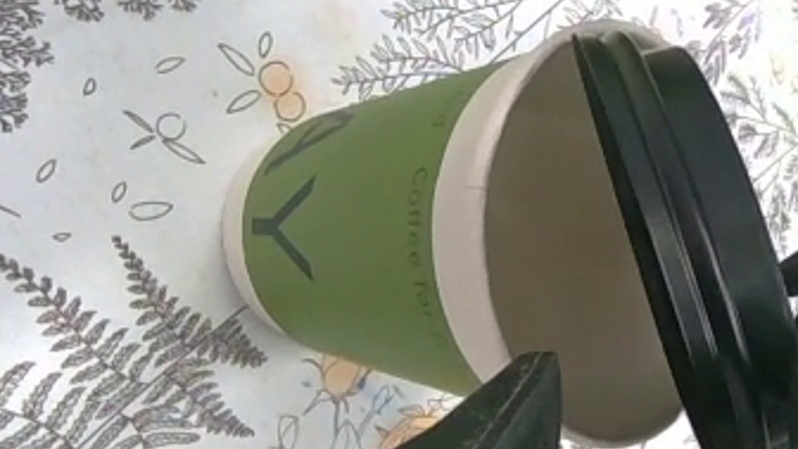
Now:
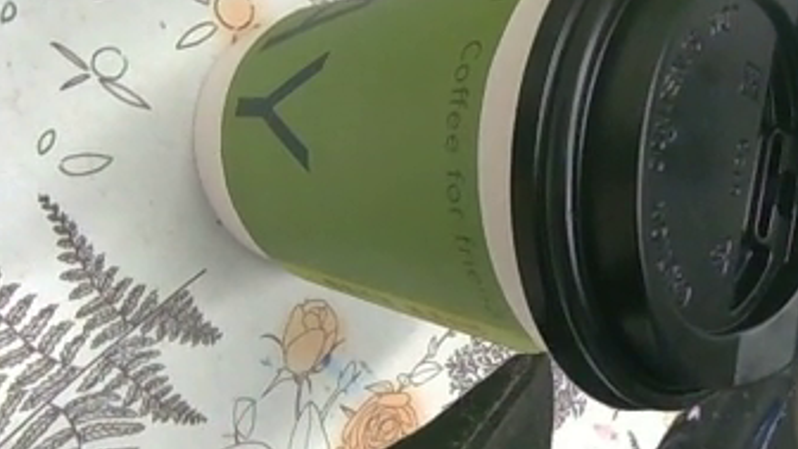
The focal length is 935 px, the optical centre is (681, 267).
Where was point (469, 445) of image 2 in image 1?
on the gripper
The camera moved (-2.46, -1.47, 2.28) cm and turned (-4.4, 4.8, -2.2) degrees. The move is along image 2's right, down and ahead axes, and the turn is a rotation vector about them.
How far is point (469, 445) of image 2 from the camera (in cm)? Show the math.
In image 1: it moves with the camera, so can't triangulate
Depth ≈ 10.2 cm
